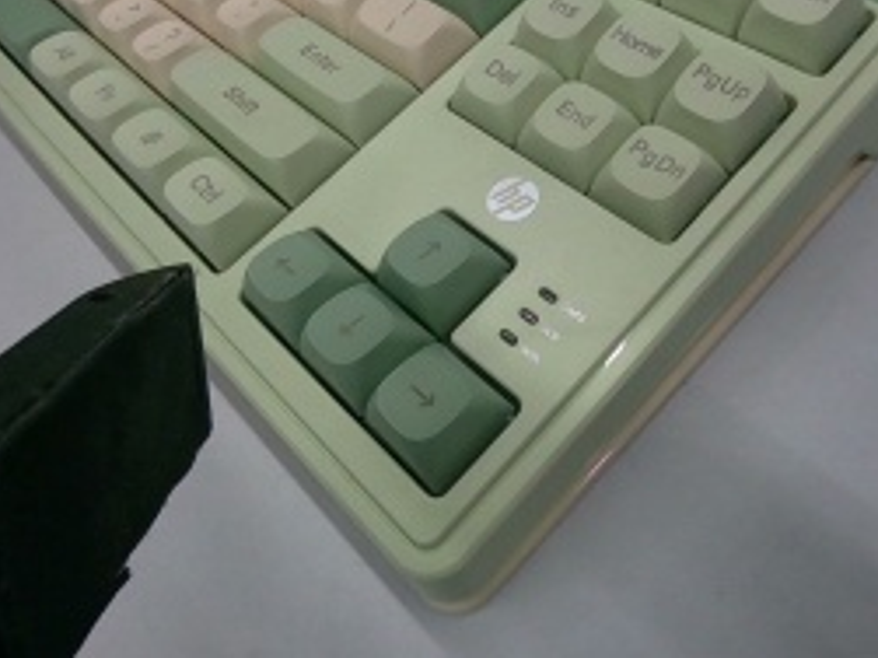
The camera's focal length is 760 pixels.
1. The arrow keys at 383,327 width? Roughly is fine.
16mm
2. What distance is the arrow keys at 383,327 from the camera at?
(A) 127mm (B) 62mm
A
